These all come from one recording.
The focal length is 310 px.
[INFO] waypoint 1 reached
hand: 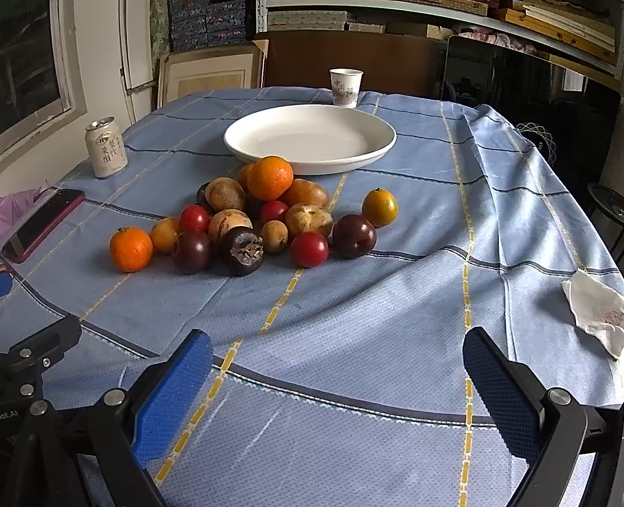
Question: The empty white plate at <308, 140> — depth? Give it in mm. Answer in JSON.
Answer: {"estimate_mm": 485}

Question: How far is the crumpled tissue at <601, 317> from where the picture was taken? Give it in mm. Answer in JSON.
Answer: {"estimate_mm": 195}

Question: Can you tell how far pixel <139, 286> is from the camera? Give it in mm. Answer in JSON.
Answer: {"estimate_mm": 258}

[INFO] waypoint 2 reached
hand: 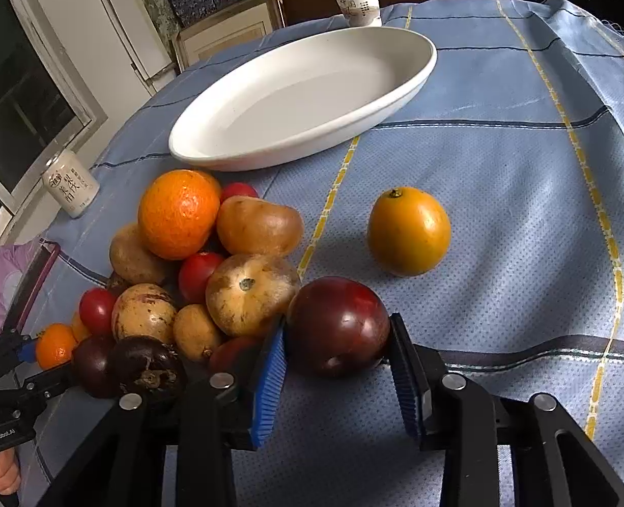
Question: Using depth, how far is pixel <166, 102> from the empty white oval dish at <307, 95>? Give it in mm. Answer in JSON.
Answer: {"estimate_mm": 386}

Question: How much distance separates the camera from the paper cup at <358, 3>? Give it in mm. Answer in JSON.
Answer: {"estimate_mm": 356}

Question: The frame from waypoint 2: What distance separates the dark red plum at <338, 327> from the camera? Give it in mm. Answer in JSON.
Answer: {"estimate_mm": 102}

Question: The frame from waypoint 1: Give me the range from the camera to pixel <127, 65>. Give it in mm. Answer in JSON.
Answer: {"estimate_mm": 1246}

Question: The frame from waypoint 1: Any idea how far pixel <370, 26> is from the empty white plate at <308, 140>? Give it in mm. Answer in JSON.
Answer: {"estimate_mm": 1190}

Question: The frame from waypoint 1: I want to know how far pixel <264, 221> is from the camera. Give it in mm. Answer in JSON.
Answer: {"estimate_mm": 307}

